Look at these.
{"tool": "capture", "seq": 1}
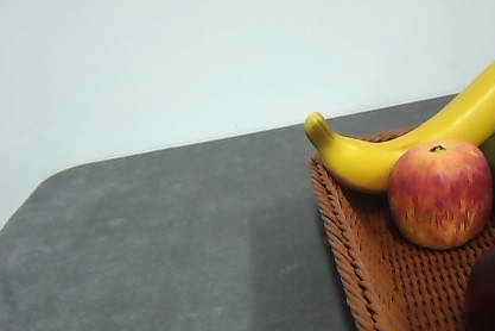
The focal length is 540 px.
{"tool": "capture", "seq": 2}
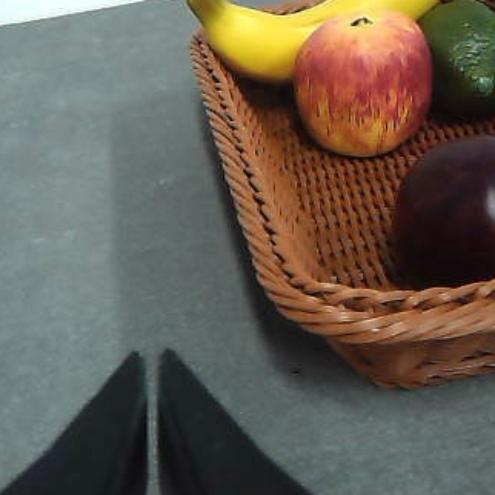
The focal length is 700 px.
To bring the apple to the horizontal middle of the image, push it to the left.
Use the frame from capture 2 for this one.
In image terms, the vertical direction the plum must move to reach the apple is up.
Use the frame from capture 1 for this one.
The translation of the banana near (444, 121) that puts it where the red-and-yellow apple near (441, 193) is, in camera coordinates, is 0.023 m left, 0.062 m down and 0.067 m back.
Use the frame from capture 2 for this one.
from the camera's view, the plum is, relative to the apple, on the right.
